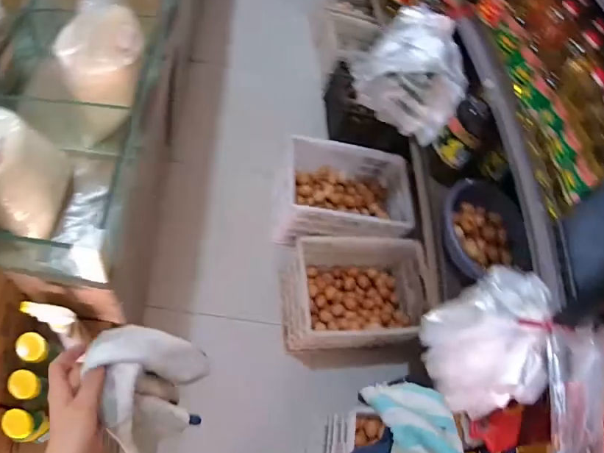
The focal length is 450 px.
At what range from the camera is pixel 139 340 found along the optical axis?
42.1 cm

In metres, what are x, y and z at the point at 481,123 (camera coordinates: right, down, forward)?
(0.525, -0.288, 1.204)

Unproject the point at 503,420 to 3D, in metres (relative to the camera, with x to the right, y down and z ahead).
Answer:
(0.462, 0.398, 0.850)

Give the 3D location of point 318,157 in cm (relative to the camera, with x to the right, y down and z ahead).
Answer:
(6.5, -25.7, 170.7)

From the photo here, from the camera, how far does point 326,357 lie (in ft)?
4.751

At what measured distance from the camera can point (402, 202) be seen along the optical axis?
5.685 ft

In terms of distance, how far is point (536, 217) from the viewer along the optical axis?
2.682 ft

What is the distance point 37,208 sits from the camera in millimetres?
678

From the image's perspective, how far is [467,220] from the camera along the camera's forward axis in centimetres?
124.8

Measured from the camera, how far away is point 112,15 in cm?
72.6

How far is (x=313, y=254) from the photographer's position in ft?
5.311

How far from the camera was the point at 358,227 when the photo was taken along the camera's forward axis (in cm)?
159.9
